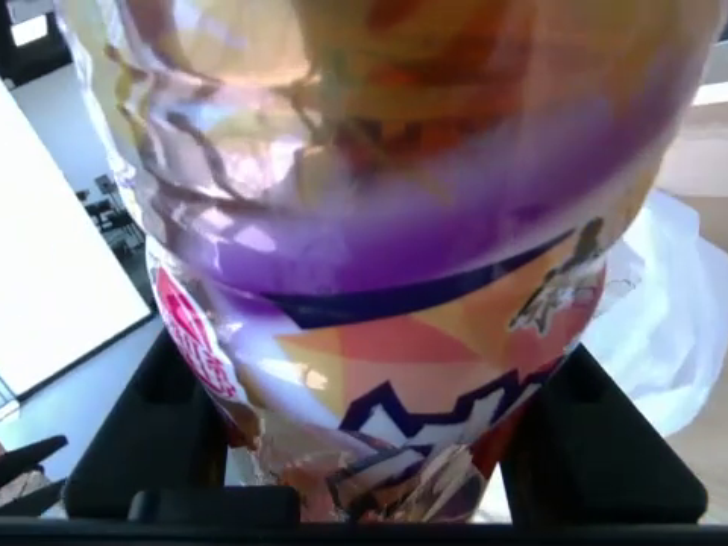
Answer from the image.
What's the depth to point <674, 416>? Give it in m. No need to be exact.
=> I'd say 0.32 m.
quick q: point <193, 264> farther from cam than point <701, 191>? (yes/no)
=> no
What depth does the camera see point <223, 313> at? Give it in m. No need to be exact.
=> Point <223, 313> sits about 0.06 m away.
